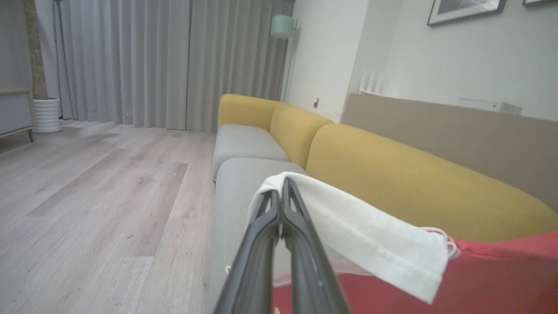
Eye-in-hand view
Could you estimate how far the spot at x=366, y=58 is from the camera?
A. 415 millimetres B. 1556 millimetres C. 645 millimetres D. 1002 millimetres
B

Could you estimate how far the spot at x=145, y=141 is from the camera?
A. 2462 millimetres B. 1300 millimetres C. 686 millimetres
A

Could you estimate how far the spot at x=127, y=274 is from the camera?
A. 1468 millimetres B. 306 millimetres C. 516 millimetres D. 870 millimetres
D

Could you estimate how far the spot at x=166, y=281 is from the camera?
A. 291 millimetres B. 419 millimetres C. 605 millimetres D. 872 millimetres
D

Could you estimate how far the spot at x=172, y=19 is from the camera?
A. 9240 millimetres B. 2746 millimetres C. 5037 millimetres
B

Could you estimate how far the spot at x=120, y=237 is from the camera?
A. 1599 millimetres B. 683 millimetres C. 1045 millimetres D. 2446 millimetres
C

